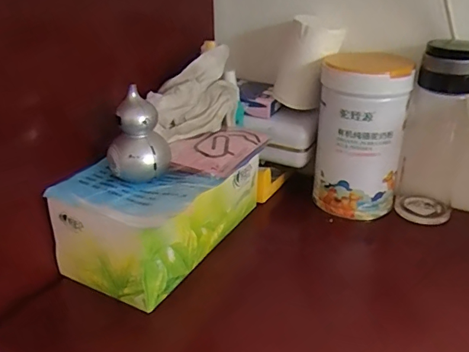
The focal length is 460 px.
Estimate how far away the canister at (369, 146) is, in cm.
59.6
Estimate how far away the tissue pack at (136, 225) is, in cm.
53.0
